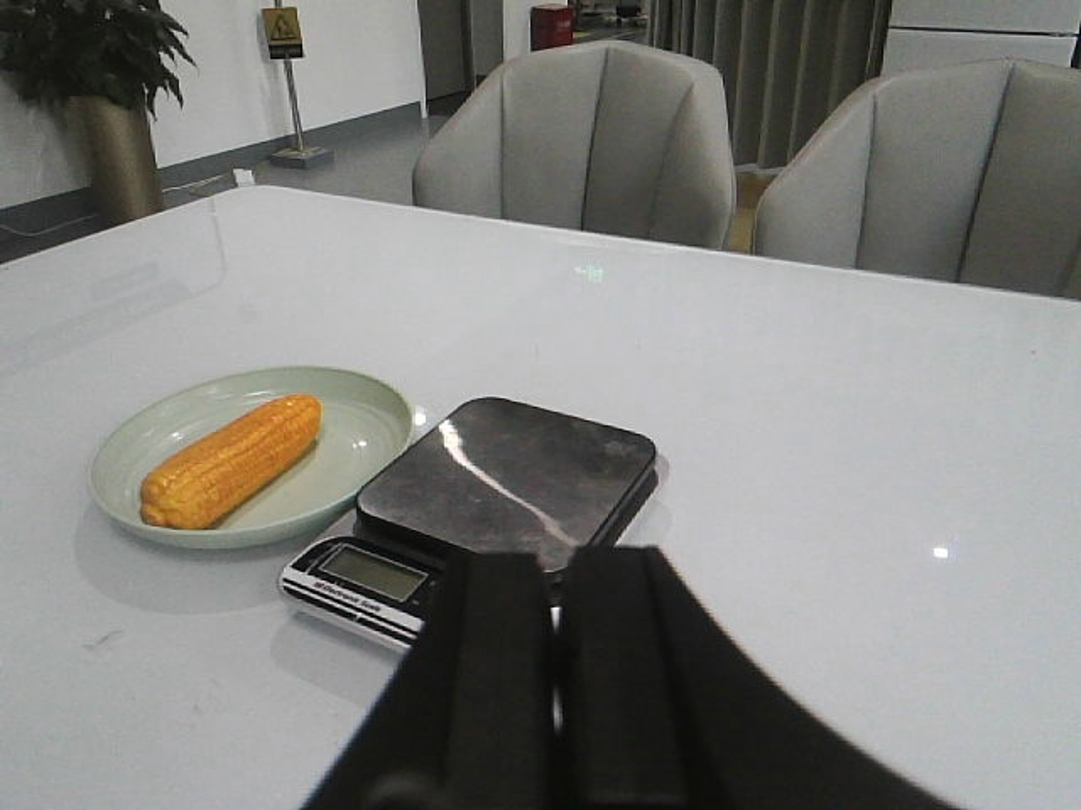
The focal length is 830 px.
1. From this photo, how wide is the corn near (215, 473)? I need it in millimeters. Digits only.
45
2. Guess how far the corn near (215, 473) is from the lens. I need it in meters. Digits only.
0.480
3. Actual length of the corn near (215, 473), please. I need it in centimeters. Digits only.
12.8
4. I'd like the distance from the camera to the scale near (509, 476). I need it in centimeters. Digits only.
47.2
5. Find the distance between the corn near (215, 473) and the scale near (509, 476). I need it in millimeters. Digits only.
169
